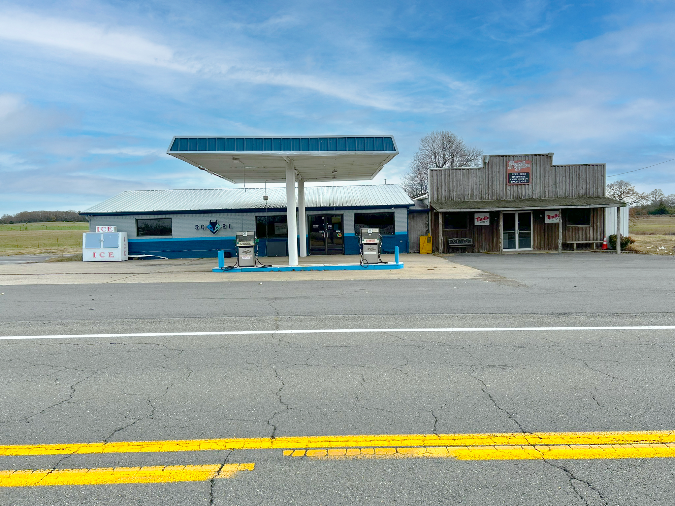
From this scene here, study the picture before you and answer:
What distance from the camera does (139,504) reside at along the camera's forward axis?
257cm

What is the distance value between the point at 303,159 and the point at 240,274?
17.1 ft

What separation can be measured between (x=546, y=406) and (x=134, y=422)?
3.57 meters

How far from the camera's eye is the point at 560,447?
310 centimetres

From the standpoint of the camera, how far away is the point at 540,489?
2674mm

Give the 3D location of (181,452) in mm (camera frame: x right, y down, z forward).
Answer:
(-1136, 1458, 3096)

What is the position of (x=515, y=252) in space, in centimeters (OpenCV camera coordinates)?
(972, -1, 2320)

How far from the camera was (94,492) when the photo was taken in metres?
2.68

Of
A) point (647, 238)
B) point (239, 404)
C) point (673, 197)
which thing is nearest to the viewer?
point (239, 404)

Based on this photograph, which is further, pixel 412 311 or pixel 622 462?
pixel 412 311

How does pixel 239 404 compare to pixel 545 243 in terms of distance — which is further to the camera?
pixel 545 243

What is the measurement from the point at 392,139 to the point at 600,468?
1408cm

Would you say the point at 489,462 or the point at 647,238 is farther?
the point at 647,238

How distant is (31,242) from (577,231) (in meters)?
53.1

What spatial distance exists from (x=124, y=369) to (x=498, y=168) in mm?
23213

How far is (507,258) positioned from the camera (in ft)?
67.1

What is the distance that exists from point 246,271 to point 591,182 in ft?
65.8

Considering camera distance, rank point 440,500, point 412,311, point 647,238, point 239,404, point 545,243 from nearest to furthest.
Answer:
point 440,500 → point 239,404 → point 412,311 → point 545,243 → point 647,238

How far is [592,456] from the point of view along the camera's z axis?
2983 millimetres

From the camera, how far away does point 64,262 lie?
2291 centimetres

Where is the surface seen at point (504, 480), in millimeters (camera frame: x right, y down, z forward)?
(1086, 1479, 2762)

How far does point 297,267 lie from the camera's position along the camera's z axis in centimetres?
1642

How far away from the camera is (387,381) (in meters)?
4.39
